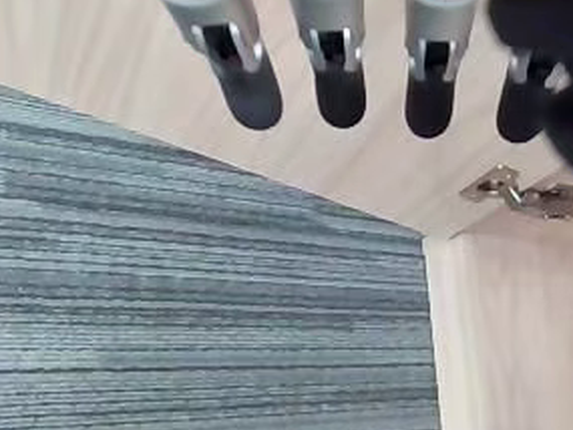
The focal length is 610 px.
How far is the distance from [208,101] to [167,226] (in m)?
0.144

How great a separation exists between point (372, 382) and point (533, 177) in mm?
243

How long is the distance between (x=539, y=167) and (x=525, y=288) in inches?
6.96

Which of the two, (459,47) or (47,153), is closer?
(459,47)

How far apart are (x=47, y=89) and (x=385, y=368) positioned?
349mm

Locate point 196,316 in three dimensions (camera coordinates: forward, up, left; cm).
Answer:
(52.2, -8.3, 7.1)

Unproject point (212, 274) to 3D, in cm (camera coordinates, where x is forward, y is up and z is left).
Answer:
(53.9, -5.0, 6.0)

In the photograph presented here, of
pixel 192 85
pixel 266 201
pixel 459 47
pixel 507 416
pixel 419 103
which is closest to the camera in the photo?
pixel 459 47

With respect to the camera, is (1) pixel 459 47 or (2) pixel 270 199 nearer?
(1) pixel 459 47

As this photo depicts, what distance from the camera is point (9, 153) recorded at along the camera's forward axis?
52.7 centimetres

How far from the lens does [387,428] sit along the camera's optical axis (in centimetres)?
53.7

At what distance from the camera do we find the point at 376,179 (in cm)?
48.3

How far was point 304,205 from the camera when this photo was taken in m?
0.590

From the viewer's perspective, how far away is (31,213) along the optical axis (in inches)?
20.27

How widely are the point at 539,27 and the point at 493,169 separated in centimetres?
40.1

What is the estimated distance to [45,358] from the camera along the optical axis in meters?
0.481

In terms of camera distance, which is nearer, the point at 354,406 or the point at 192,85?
the point at 192,85

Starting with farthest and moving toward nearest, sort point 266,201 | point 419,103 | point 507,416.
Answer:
1. point 266,201
2. point 507,416
3. point 419,103

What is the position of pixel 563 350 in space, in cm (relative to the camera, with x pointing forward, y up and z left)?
(53.5, -13.0, -26.2)

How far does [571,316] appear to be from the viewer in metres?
0.551

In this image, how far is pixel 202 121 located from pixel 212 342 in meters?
0.180

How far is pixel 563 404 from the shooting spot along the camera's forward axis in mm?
515

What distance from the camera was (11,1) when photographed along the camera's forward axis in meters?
0.391
